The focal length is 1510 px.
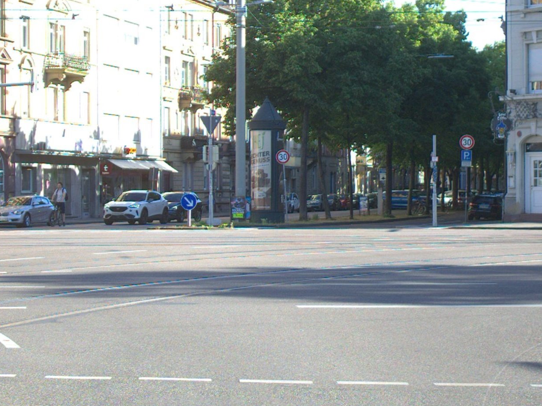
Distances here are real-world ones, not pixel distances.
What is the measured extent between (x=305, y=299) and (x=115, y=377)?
285 inches

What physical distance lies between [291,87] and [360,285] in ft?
168

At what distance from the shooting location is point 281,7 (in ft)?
230

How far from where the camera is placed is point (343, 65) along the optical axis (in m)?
69.6

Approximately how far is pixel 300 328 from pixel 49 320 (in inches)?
98.2

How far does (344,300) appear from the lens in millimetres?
17859

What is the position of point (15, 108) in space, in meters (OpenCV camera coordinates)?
(-12.78, -4.71, 75.49)

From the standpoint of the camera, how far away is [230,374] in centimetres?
1123

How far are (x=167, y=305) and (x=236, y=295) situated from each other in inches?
62.6

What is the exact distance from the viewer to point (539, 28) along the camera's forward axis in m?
59.0

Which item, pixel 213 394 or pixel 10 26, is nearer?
pixel 213 394

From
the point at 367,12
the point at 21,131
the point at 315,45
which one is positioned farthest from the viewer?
the point at 21,131

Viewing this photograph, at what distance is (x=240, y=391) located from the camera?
410 inches

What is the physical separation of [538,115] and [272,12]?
15.4 m

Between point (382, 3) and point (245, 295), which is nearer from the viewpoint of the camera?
point (245, 295)

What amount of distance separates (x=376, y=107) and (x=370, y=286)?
167 feet

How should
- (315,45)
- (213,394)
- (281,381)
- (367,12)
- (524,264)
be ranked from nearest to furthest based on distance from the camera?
(213,394) → (281,381) → (524,264) → (315,45) → (367,12)

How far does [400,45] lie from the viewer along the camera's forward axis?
69.5 metres

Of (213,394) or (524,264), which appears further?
(524,264)

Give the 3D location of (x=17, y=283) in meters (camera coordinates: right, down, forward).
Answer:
(-3.40, 1.07, 20.21)

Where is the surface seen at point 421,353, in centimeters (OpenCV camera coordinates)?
(128, 127, 1287)

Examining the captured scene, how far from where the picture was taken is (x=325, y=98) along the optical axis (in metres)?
68.8

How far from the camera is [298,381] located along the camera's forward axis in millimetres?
10994
